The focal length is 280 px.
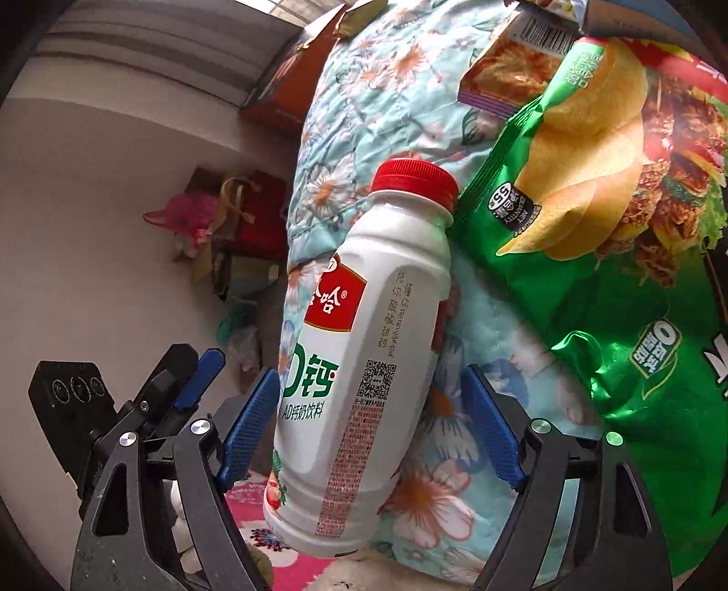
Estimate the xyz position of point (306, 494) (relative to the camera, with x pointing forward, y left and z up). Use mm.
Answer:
(90, 25, -77)

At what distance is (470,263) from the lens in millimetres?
114

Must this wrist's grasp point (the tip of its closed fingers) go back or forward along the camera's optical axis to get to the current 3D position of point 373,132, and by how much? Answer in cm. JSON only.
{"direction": "forward", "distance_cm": 4.5}

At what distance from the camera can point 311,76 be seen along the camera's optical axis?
0.597 metres

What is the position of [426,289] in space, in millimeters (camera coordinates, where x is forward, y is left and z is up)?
(100, -20, 4)

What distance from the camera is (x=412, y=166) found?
0.103m

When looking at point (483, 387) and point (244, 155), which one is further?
point (244, 155)

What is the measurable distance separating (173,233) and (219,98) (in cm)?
67.9

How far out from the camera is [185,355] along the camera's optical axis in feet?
0.561

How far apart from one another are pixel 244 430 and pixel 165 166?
1.268 metres

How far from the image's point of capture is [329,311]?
0.101m

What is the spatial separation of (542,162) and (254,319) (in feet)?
4.805

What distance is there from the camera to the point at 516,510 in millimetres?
45

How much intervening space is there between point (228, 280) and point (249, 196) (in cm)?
35.2

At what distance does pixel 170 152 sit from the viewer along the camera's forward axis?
0.795 meters

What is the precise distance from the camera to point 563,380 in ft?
0.259

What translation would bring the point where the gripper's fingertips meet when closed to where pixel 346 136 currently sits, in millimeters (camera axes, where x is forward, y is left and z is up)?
(69, 21, 167)

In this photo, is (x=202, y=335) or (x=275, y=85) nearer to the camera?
(x=275, y=85)

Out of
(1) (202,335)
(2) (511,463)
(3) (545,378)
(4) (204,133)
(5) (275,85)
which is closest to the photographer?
(2) (511,463)

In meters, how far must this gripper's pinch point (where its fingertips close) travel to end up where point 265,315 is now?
1.280

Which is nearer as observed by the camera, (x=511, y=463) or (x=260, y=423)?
(x=511, y=463)

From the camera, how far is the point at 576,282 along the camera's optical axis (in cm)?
7.0

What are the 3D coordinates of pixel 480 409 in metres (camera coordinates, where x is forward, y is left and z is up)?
(0.090, -0.039, -0.039)

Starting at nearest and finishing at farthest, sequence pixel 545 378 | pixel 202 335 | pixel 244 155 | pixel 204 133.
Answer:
pixel 545 378 → pixel 204 133 → pixel 244 155 → pixel 202 335

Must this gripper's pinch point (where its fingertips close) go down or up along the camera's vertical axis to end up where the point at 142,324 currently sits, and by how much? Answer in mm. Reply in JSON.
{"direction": "down", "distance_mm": 79}

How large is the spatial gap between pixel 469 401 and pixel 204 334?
1.444m

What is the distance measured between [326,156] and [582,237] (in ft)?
0.668
